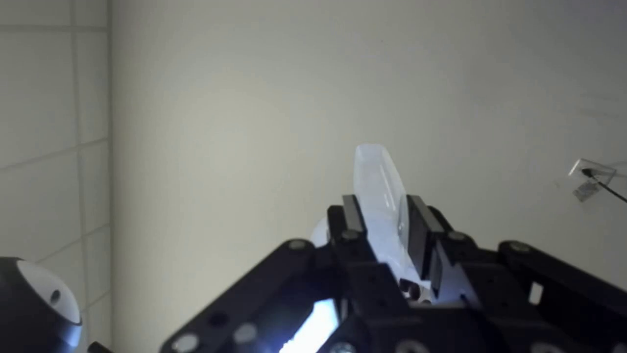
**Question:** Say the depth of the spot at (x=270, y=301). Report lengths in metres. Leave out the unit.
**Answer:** 0.096

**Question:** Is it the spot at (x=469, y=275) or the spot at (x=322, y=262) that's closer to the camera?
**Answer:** spot at (x=469, y=275)

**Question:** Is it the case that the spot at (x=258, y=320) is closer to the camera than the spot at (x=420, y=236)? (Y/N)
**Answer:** Y

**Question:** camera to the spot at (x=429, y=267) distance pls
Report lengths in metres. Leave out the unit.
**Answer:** 0.131

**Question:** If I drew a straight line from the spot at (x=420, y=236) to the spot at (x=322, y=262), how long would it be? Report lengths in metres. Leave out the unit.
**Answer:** 0.042

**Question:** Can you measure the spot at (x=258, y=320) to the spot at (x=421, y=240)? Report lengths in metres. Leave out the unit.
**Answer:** 0.072

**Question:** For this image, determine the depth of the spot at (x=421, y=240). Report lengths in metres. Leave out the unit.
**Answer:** 0.136

